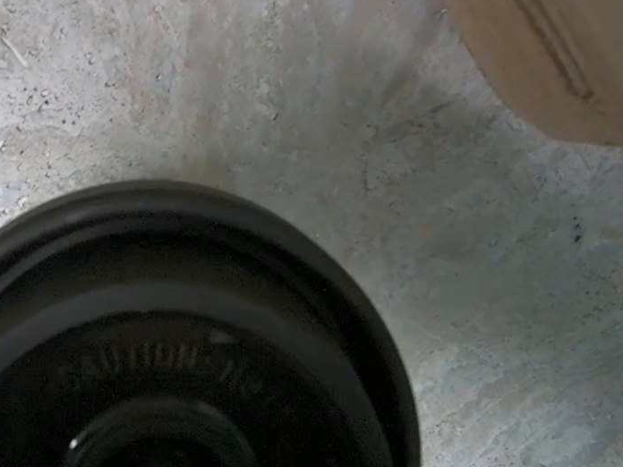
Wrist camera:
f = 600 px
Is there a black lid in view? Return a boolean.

True

